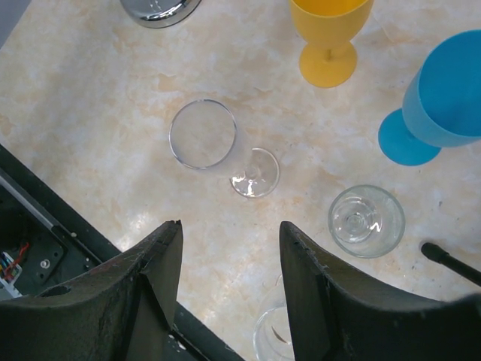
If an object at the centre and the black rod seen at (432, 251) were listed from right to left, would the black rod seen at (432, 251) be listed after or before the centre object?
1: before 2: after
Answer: 1
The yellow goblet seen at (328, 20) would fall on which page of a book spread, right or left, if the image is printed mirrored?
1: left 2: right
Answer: 1
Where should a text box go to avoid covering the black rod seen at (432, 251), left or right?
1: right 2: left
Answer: 2
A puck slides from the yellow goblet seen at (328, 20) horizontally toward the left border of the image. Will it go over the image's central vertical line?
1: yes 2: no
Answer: 1
